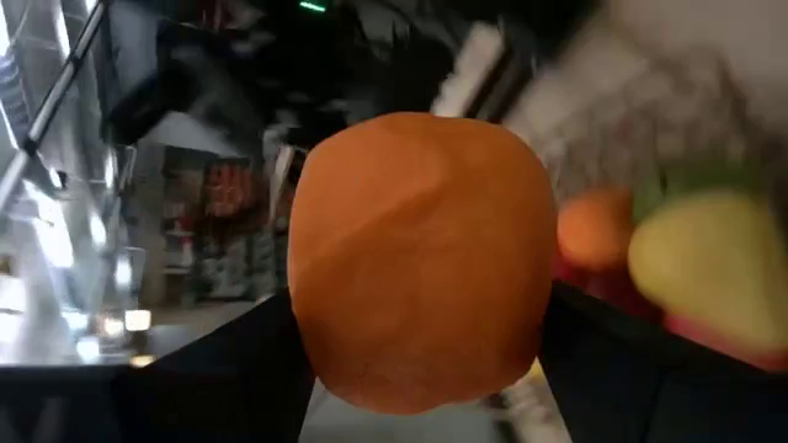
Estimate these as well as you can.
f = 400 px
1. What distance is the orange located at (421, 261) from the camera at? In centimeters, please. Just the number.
7.8
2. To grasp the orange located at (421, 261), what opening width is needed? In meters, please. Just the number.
0.054
